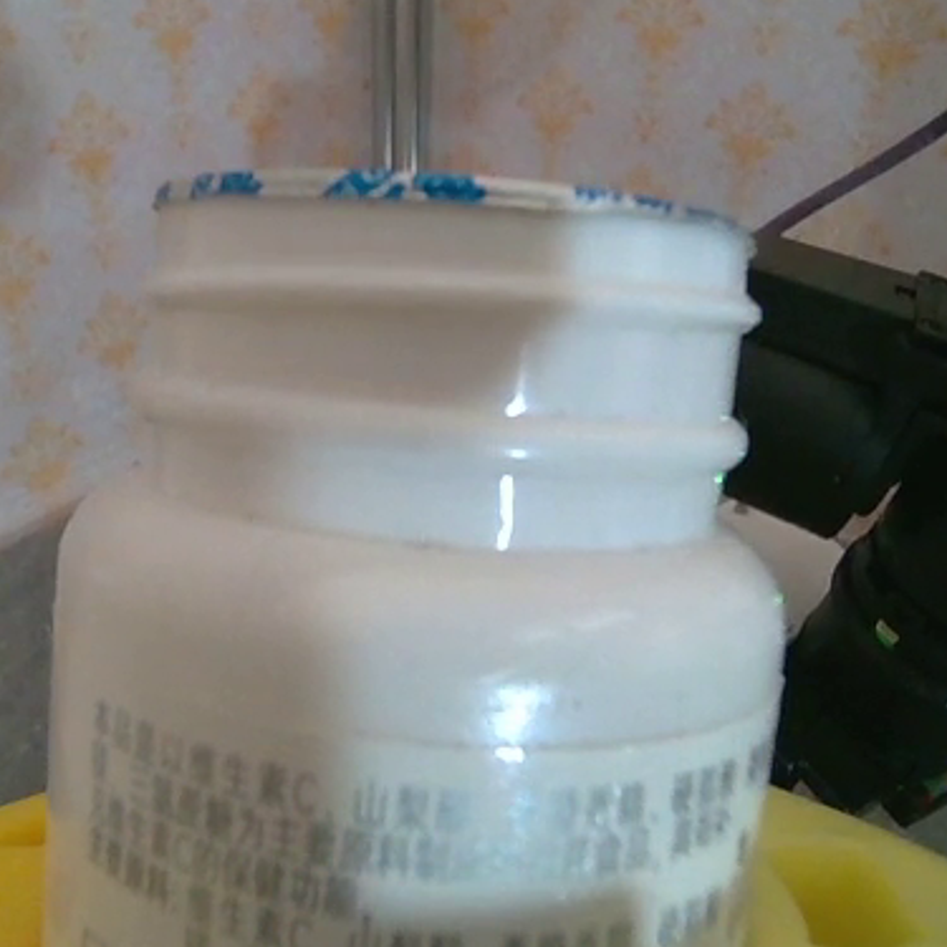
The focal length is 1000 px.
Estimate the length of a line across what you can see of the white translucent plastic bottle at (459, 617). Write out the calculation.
Actual size ≈ 4.4 cm
Opposite edges: (59, 604), (780, 629)
Apparent size = √((780 − 59)² + (629 − 604)²) = 721 px
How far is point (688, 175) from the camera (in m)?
0.668
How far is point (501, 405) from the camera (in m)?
0.053
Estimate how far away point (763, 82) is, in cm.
61.4
